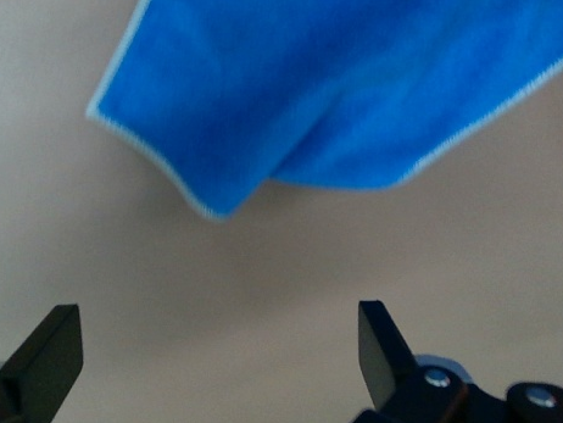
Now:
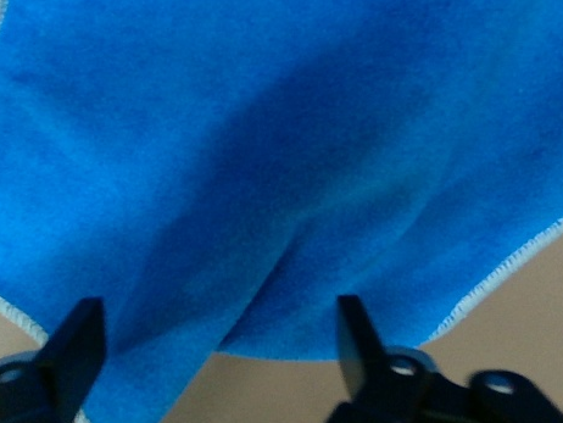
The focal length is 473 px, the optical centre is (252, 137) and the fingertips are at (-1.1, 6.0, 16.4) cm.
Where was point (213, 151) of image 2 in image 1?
[286, 50]
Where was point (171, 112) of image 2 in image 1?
[262, 24]
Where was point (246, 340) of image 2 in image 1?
[288, 170]
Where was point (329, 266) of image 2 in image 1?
[346, 127]
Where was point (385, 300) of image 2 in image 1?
[374, 154]
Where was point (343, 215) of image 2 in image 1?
[359, 94]
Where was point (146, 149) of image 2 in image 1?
[243, 45]
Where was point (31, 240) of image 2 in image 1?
[159, 98]
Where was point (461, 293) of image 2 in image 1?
[420, 155]
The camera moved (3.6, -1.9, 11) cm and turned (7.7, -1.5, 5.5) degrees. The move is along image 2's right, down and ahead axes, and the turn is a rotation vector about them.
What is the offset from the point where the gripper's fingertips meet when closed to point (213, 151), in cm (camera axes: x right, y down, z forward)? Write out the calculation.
Match in image 1: (286, 50)
Lens distortion: small
With the camera's turn undone = (286, 50) rotated by (-7.7, 1.5, -5.5) degrees = (292, 111)
Shift in x = 292 − 213 = 79 px
Pixels from centre = 292 − 252 = 40 px
Depth = (focal length × move right − pixels from centre × move ahead) / shift = (473 × 3.6 − 40 × 11) / 79 = (1702.8 − 440) / 79 = 1262.8 / 79 = 16.0 cm
Right of the camera = (x − centre x) × depth / focal length = (213 − 252) × 16.0 / 473 = -1.3 cm
Down from the camera = (y − centre y) × depth / focal length = (151 − 137) × 16.0 / 473 = 0.5 cm
Offset = (right, down, depth) − fingertips = (-1.3, 0.5, 16.0) − (-1.1, 6.0, 16.4) = (-0.2, -5.5, -0.4) cm
Between the fingers? no
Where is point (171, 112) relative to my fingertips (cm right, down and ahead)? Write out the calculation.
Match in image 1: (262, 24)
Lens distortion: small
With the camera's turn undone = (262, 24) rotated by (-7.7, 1.5, -5.5) degrees = (266, 88)
Shift in x = 266 − 171 = 95 px
Pixels from centre = 266 − 252 = 14 px
Depth = (focal length × move right − pixels from centre × move ahead) / shift = (473 × 3.6 − 14 × 11) / 95 = (1702.8 − 154) / 95 = 1548.8 / 95 = 16.3 cm
Right of the camera = (x − centre x) × depth / focal length = (171 − 252) × 16.3 / 473 = -2.8 cm
Down from the camera = (y − centre y) × depth / focal length = (112 − 137) × 16.3 / 473 = -0.9 cm
Offset = (right, down, depth) − fingertips = (-2.8, -0.9, 16.3) − (-1.1, 6.0, 16.4) = (-1.7, -6.9, -0.1) cm
Between the fingers? no
